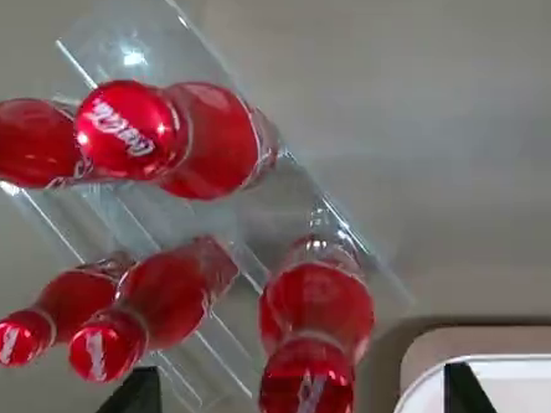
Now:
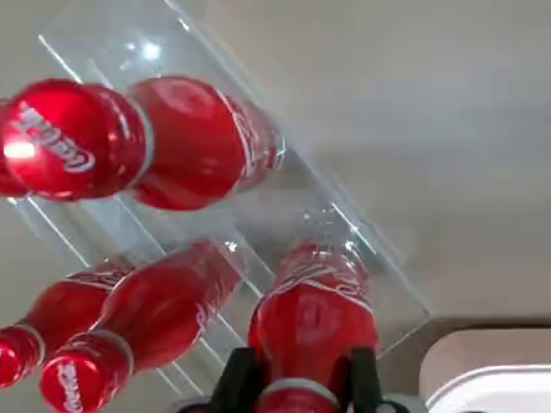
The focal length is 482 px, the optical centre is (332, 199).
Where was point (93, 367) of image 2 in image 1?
[117, 338]
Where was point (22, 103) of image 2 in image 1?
[96, 99]
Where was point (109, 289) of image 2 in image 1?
[116, 278]
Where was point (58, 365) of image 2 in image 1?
[86, 335]
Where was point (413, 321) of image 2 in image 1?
[396, 319]
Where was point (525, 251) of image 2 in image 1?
[500, 254]
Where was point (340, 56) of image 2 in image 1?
[332, 68]
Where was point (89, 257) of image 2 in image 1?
[86, 254]
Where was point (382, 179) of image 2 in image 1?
[369, 184]
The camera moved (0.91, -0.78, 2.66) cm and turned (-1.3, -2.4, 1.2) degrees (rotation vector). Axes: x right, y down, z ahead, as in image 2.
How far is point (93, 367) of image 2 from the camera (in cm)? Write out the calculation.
Same point in image 1: (117, 338)
Lens distortion: small
Without the rotation = (117, 338) rotated by (1.3, 2.4, -1.2) degrees = (145, 328)
Parallax in x = 145 - 93 = 52 px
Pixels from centre = 145 - 332 = -187 px
Depth = (focal length * move right - pixels from centre * move ahead) / parallax = (482 * 0.91 - (-187) * 2.66) / 52 = (438.62 - (-497.42)) / 52 = 936.04 / 52 = 18.0 cm
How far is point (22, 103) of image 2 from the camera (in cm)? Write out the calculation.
Same point in image 1: (96, 99)
Lens distortion: small
Without the rotation = (96, 99) rotated by (1.3, 2.4, -1.2) degrees = (117, 94)
Parallax in x = 117 - 22 = 95 px
Pixels from centre = 117 - 332 = -215 px
Depth = (focal length * move right - pixels from centre * move ahead) / parallax = (482 * 0.91 - (-215) * 2.66) / 95 = (438.62 - (-571.9)) / 95 = 1010.52 / 95 = 10.6 cm
